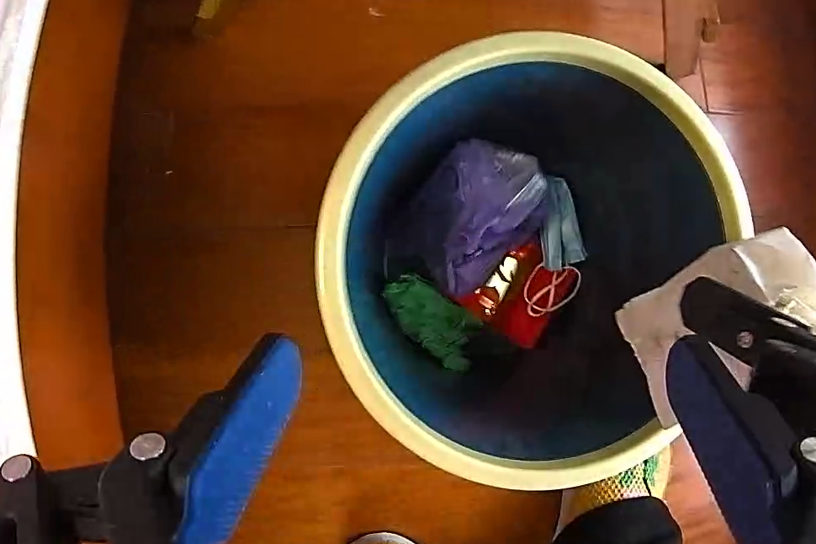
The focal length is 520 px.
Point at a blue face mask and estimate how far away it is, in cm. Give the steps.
Position in the image: (561, 239)
Opposite edges: (548, 192), (567, 266)
Apparent size = √((567 − 548)² + (266 − 192)²) = 76 px
True size ≈ 6.8 cm
Depth = focal length × true size ÷ apparent size = 520 × 6.8 ÷ 76 = 46.5 cm
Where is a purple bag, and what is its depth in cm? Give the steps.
Position in the image: (481, 201)
Opposite edges: (429, 271), (523, 154)
Apparent size = √((523 − 429)² + (271 − 154)²) = 150 px
True size ≈ 12.6 cm
Depth = focal length × true size ÷ apparent size = 520 × 12.6 ÷ 150 = 43.7 cm
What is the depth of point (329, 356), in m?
0.457
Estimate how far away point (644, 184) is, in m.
0.348
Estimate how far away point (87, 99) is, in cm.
27.0
